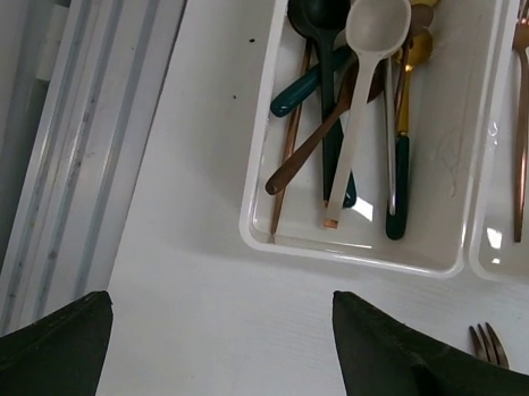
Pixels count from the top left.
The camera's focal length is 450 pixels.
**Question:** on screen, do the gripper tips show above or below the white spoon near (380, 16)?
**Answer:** Below

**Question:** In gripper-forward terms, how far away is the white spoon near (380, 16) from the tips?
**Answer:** 26.1 cm

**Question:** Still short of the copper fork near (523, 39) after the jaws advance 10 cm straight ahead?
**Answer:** Yes

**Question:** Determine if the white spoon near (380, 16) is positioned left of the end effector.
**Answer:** No

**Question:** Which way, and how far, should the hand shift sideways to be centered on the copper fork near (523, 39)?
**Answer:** 23.9 cm to the right

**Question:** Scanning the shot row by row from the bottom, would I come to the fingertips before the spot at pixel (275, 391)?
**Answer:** No

